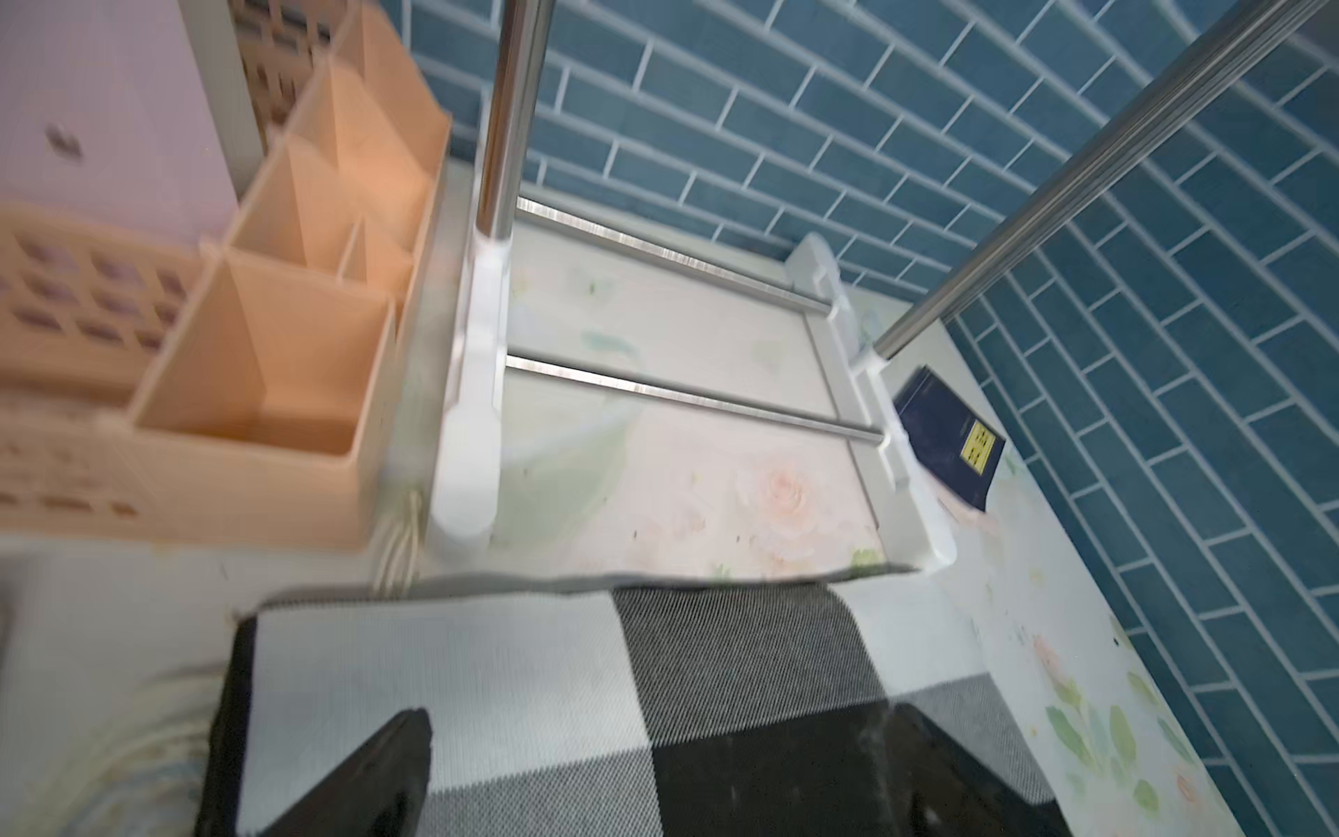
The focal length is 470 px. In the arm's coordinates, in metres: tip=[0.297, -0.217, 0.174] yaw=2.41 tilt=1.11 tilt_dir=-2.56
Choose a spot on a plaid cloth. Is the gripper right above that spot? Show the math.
Plaid cloth: pixel (639, 710)
Spot straight below the gripper: (499, 749)
Error right in the image ≈ 0.068 m
Error up in the image ≈ 0.017 m
Image right, in the arm's axes = (cos(yaw), sin(yaw)) = (cos(2.41), sin(2.41)) = (-0.744, 0.668)
Image up, in the arm's axes = (-sin(yaw), cos(yaw)) = (-0.668, -0.744)
Move = error right · image right + error up · image up = 0.068 · (-0.744, 0.668) + 0.017 · (-0.668, -0.744) = (-0.062, 0.033) m
Target = tip + move = (0.297, -0.217) + (-0.062, 0.033) = (0.235, -0.184) m
Length of the move = √((-0.062)² + 0.033²) = 0.070 m
Lined up (within 0.02 m)? 0.070 ≥ 0.02, so no
